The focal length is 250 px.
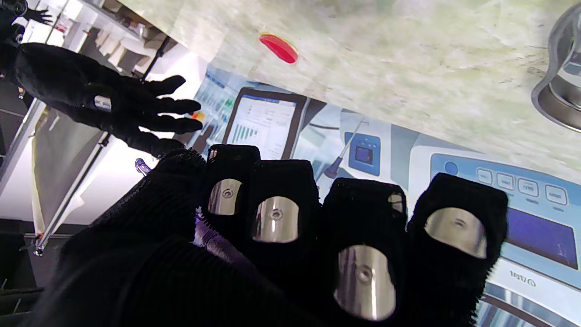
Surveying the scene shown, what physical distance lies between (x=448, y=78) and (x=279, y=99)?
0.669 m

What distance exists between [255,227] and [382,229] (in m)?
0.034

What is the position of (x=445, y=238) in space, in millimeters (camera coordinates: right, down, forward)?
(43, 20, 67)

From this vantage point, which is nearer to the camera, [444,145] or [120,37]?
[444,145]

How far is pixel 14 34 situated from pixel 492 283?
2.490ft

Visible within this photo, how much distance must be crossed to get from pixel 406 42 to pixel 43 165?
2.579m

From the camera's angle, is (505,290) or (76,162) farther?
(76,162)

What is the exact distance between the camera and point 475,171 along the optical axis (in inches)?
20.63

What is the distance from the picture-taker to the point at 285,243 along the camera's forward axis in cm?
6.6

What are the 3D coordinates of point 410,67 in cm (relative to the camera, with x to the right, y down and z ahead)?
(15.7, -12.2, 31.8)

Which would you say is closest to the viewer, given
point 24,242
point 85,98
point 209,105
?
point 85,98

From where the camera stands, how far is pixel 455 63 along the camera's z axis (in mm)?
267

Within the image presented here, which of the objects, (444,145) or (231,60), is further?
(231,60)

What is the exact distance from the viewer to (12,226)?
3032 mm

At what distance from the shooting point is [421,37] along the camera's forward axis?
0.253 m

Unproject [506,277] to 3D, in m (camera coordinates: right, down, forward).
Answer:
(0.390, 0.205, 0.437)

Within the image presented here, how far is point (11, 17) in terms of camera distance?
8.73 inches

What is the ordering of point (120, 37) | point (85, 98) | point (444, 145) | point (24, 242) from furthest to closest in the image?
point (24, 242) → point (120, 37) → point (444, 145) → point (85, 98)

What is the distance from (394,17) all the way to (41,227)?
78.96 inches

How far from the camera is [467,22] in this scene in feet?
0.681

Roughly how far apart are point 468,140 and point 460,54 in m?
0.280

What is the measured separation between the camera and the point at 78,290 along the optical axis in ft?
0.155

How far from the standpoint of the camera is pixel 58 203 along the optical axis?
1402mm
